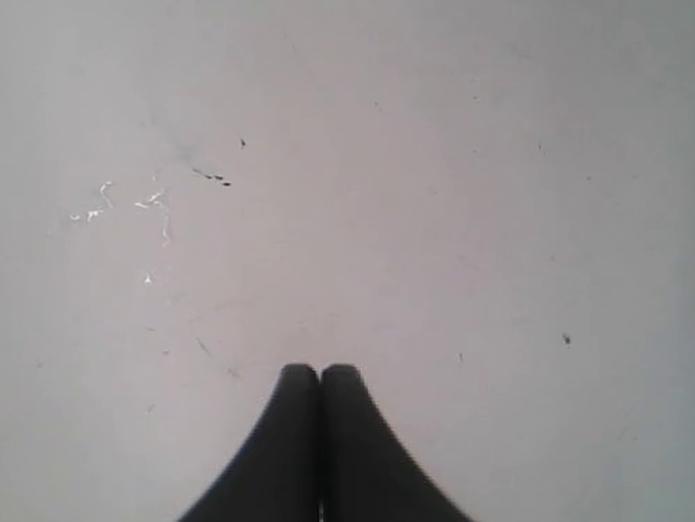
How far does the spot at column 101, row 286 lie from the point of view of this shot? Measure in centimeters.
25.1

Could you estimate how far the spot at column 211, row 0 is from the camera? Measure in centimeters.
21.5

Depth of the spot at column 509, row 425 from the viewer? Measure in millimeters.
288

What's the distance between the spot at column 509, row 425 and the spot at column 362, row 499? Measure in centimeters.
22.3

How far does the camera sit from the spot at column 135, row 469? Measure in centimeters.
28.4

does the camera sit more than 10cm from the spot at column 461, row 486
Yes.

